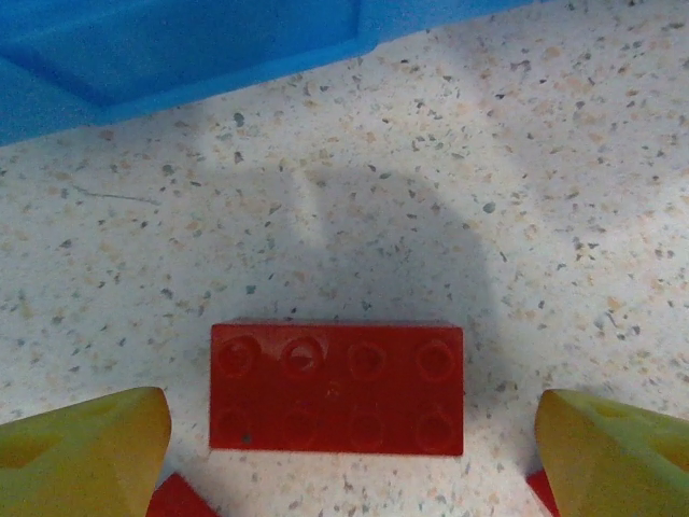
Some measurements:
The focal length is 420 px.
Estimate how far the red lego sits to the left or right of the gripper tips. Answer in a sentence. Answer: The lateral shift required before the jaws line up with the red lego is 0.3 cm left.
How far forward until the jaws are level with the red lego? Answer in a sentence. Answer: Ignoring sideways offset, the red lego is ahead of the fingertips along the gripper's axis by 1.0 cm.
